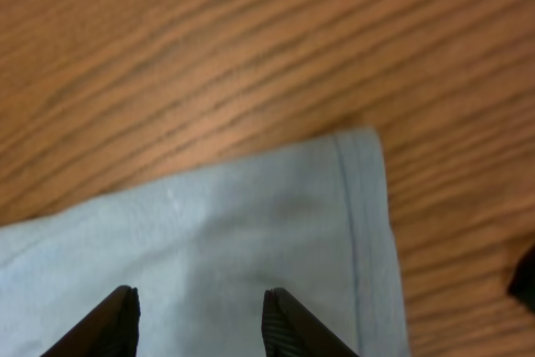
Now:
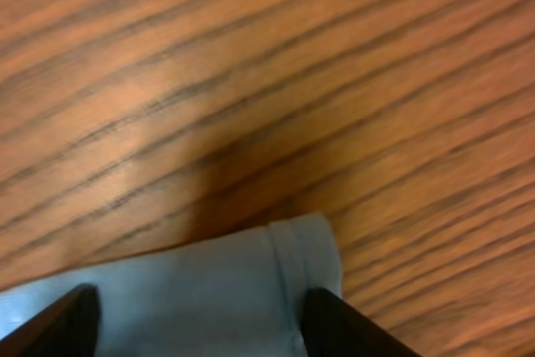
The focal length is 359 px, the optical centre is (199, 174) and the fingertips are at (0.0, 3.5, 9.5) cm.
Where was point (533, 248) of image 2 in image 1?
out of view
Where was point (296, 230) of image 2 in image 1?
[354, 139]
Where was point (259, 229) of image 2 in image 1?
[329, 138]
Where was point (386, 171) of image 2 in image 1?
[420, 96]
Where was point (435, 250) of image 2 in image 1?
[457, 154]
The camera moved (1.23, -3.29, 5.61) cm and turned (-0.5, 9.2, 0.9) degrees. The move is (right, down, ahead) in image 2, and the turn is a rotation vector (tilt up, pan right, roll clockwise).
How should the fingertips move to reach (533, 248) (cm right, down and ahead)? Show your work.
In image 1: out of view, so can't triangulate
Depth by eye: about 10.2 cm
Right of the camera = (x - centre x) * depth / focal length = (533 - 199) * 10.2 / 359 = 9.5 cm
Down from the camera = (y - centre y) * depth / focal length = (248 - 174) * 10.2 / 359 = 2.1 cm
From the fingertips = (right, down, depth) - fingertips = (9.5, 2.1, 10.2) - (0.0, 3.5, 9.5) = (9.5, -1.4, 0.7) cm
If I closed now, would that point be between the fingertips? no
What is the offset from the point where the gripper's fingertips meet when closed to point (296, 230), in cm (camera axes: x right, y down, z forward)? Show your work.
In image 1: (354, 139)
Lens distortion: small
Without the rotation = (354, 139) rotated by (0.5, -9.2, -0.9) degrees = (289, 136)
Disparity in y = 136 - 230 = -94 px
Pixels from centre = 136 - 174 = -38 px
Depth = (focal length * move down - pixels from centre * move ahead) / disparity = (359 * (-3.29) - (-38) * 5.61) / (-94) = (-1181.11 - (-213.18)) / (-94) = -967.93 / (-94) = 10.3 cm
Right of the camera = (x - centre x) * depth / focal length = (296 - 199) * 10.3 / 359 = 2.8 cm
Down from the camera = (y - centre y) * depth / focal length = (230 - 174) * 10.3 / 359 = 1.6 cm
From the fingertips = (right, down, depth) - fingertips = (2.8, 1.6, 10.3) - (0.0, 3.5, 9.5) = (2.8, -1.9, 0.8) cm
If I closed now, would that point be between the fingertips? no
